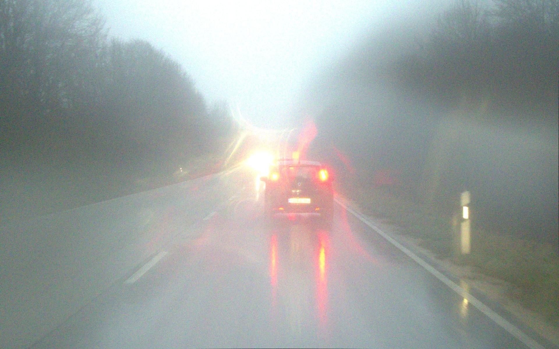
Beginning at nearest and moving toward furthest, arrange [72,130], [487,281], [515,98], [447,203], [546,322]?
[546,322]
[487,281]
[447,203]
[515,98]
[72,130]

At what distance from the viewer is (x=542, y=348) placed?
319 inches

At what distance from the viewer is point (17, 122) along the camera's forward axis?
3807cm

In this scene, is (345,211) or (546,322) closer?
(546,322)

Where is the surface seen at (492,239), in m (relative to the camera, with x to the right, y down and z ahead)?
(3.31, 1.05, 15.37)

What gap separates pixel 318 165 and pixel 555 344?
14.8 meters

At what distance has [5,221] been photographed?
68.1 ft

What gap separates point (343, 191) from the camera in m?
22.7

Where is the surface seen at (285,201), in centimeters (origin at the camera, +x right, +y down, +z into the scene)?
(18, 71, 2293)

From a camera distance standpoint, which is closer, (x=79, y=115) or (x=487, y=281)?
(x=487, y=281)

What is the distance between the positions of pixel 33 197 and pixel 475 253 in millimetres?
20839

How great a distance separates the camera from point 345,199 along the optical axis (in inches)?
902

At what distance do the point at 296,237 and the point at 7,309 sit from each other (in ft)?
44.0

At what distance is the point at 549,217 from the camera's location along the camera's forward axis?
2693cm

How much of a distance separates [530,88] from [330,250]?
1878 centimetres

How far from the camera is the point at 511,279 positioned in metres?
12.7

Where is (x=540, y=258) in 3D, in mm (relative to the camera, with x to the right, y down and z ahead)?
(4134, 1361, 15672)

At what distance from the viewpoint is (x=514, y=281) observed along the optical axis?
1269 cm

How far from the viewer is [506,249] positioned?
50.5ft

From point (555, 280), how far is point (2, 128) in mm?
25393

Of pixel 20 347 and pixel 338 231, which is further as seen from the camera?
pixel 338 231

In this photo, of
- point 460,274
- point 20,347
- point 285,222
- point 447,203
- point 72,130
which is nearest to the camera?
point 20,347

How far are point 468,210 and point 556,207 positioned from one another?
10.9 m
